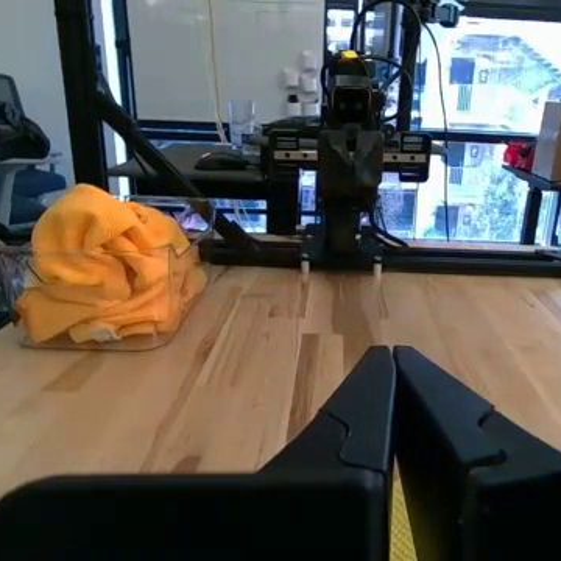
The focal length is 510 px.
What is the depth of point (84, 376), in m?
0.452
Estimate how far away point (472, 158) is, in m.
3.111
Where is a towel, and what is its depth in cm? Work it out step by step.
Location: (116, 287)
Endpoints: (111, 197), (111, 340)
Span in the image = 340 − 197 = 143 px
Physical span ≈ 14.1 cm
Distance = focal length × physical span / span in the image = 510 × 14.1 / 143 = 50.3 cm
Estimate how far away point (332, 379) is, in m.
0.471
